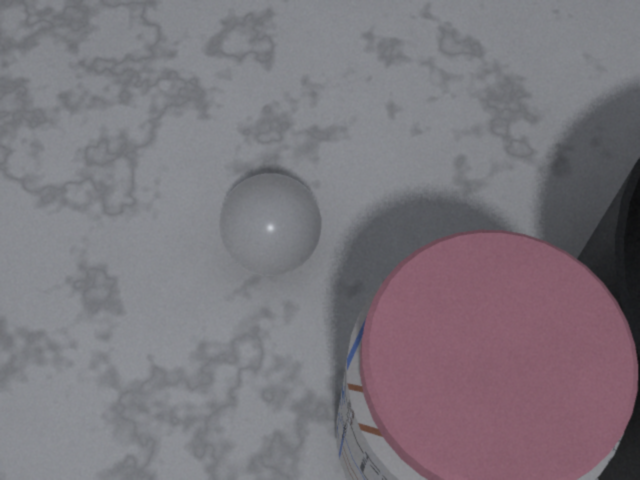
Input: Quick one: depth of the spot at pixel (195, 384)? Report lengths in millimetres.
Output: 380
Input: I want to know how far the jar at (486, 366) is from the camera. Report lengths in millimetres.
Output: 270
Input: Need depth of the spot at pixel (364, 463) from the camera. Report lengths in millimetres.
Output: 303
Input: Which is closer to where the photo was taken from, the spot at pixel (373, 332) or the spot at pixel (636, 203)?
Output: spot at pixel (373, 332)
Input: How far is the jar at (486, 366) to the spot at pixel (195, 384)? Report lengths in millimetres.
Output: 150
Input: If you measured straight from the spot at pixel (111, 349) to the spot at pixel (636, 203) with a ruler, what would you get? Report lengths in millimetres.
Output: 230
